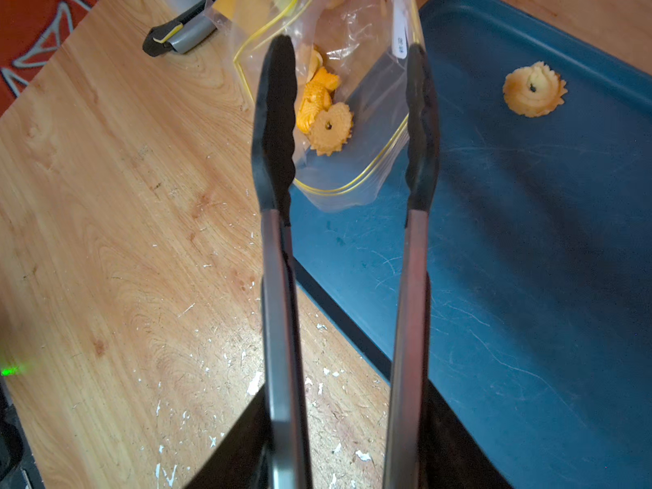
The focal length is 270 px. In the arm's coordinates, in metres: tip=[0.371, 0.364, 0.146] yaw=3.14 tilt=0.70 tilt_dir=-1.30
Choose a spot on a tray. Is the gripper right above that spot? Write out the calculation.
Tray: at (557, 275)
Spot straight below the gripper: (383, 343)
Gap right in the image ~ 0.122 m
Gap up in the image ~ 0.046 m
Image right, in the arm's axes = (cos(yaw), sin(yaw)) = (cos(3.14), sin(3.14)) = (-1.000, 0.002)
Image up, in the arm's axes = (-sin(yaw), cos(yaw)) = (-0.002, -1.000)
Move = gap right * image right + gap up * image up = 0.122 * (-1.000, 0.002) + 0.046 * (-0.002, -1.000) = (-0.122, -0.046) m
Goal = tip + move = (0.371, 0.364) + (-0.122, -0.046) = (0.249, 0.318) m
Distance to move = sqrt((-0.122)**2 + (-0.046)**2) = 0.130 m
Lined up (within 0.02 m)? 0.130 >= 0.02, so no
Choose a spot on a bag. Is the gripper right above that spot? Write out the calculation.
Bag: at (358, 127)
Spot straight below the gripper: (383, 343)
Gap right in the image ~ -0.018 m
Gap up in the image ~ 0.169 m
Image right, in the arm's axes = (cos(yaw), sin(yaw)) = (cos(3.14), sin(3.14)) = (-1.000, 0.002)
Image up, in the arm's axes = (-sin(yaw), cos(yaw)) = (-0.002, -1.000)
Move = gap right * image right + gap up * image up = -0.018 * (-1.000, 0.002) + 0.169 * (-0.002, -1.000) = (0.018, -0.169) m
Goal = tip + move = (0.371, 0.364) + (0.018, -0.169) = (0.389, 0.195) m
Distance to move = sqrt(0.018**2 + (-0.169)**2) = 0.170 m
Lined up (within 0.02 m)? 0.170 >= 0.02, so no
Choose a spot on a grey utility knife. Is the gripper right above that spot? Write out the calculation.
Grey utility knife: at (180, 36)
Spot straight below the gripper: (383, 343)
Gap right in the image ~ -0.207 m
Gap up in the image ~ 0.285 m
Image right, in the arm's axes = (cos(yaw), sin(yaw)) = (cos(3.14), sin(3.14)) = (-1.000, 0.002)
Image up, in the arm's axes = (-sin(yaw), cos(yaw)) = (-0.002, -1.000)
Move = gap right * image right + gap up * image up = -0.207 * (-1.000, 0.002) + 0.285 * (-0.002, -1.000) = (0.206, -0.285) m
Goal = tip + move = (0.371, 0.364) + (0.206, -0.285) = (0.577, 0.079) m
Distance to move = sqrt(0.206**2 + (-0.285)**2) = 0.352 m
Lined up (within 0.02 m)? 0.352 >= 0.02, so no
